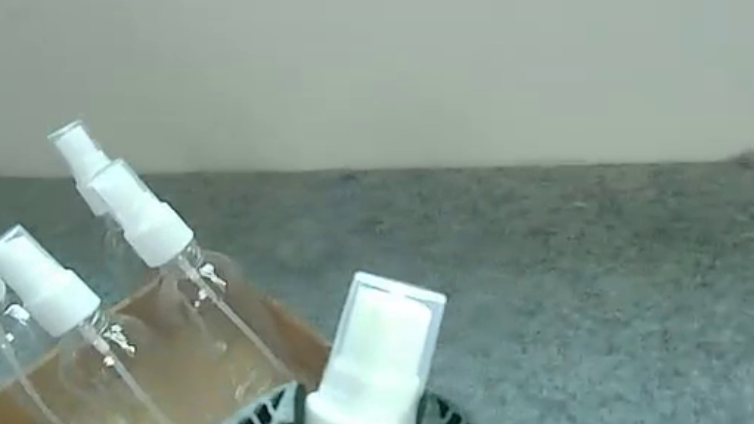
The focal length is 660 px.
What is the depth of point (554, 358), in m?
0.323
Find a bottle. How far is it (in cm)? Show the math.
Position in the image: (105, 347)
Opposite edges: (59, 372), (121, 314)
Apparent span = √((121 − 59)² + (372 − 314)²) = 85 px
Real span ≈ 3.4 cm
Depth = focal length × real span / apparent span = 660 × 3.4 / 85 = 26.4 cm
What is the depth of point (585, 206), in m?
0.393
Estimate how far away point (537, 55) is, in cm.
38.2
